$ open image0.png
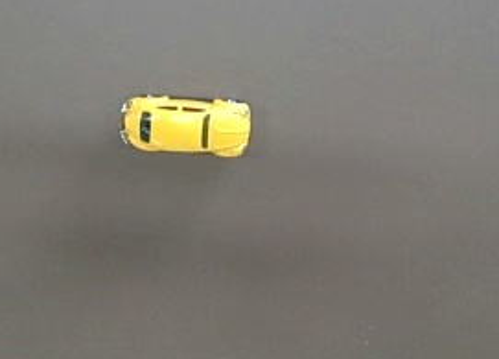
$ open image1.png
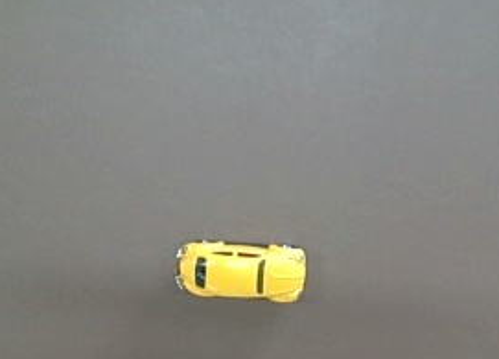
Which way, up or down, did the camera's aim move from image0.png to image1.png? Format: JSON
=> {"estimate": "up"}
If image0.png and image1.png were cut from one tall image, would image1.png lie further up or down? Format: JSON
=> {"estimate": "up"}
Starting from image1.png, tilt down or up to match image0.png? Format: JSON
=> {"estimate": "down"}
